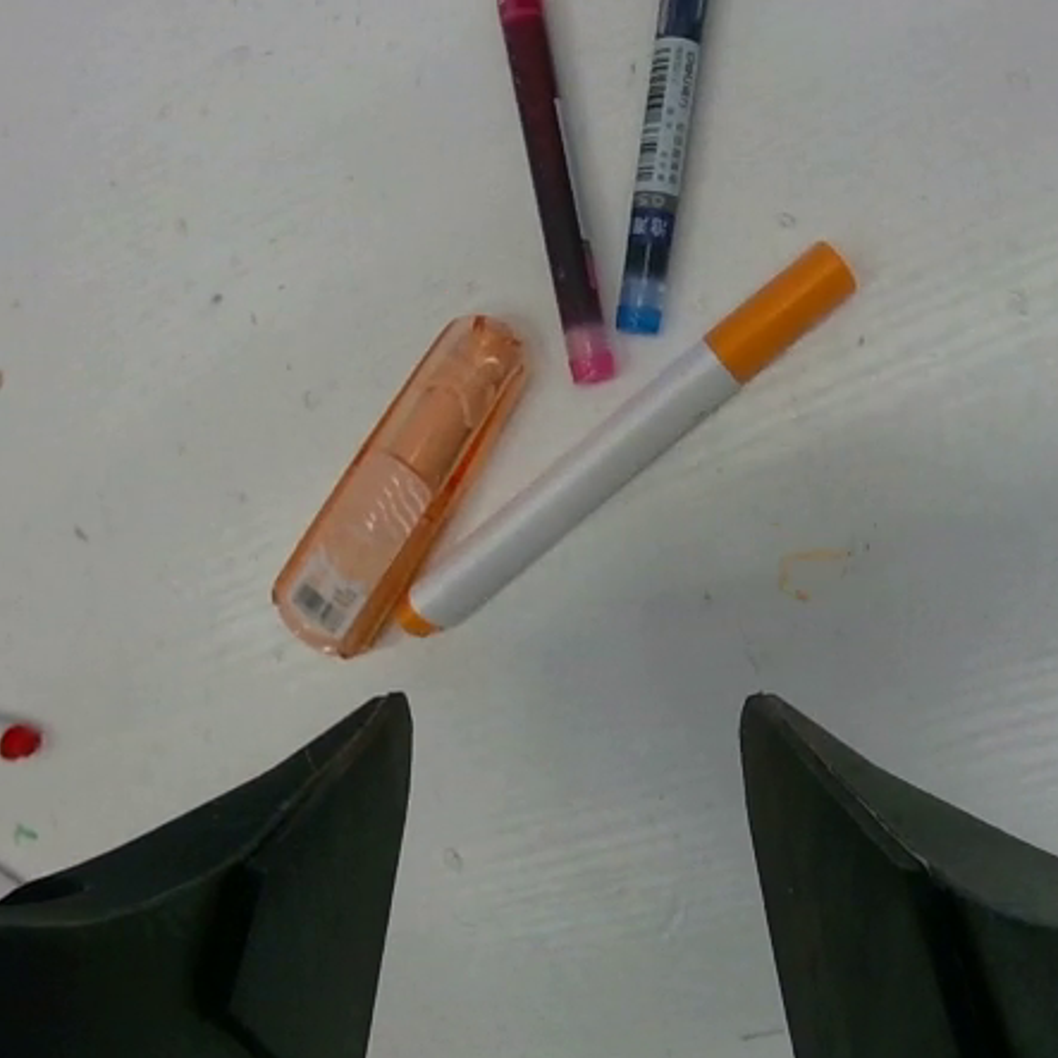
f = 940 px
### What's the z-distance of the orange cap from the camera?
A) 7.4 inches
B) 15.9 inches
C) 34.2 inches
A) 7.4 inches

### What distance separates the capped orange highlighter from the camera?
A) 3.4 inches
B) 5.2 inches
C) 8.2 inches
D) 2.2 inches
C) 8.2 inches

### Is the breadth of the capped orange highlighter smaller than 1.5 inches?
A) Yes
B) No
A) Yes

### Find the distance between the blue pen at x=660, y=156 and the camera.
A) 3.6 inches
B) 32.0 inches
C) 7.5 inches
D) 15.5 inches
C) 7.5 inches

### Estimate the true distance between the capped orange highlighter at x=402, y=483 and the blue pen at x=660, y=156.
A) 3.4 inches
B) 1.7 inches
A) 3.4 inches

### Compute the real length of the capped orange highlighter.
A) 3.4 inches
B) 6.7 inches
A) 3.4 inches

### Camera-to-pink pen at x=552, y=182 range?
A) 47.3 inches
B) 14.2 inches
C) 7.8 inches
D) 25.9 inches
C) 7.8 inches

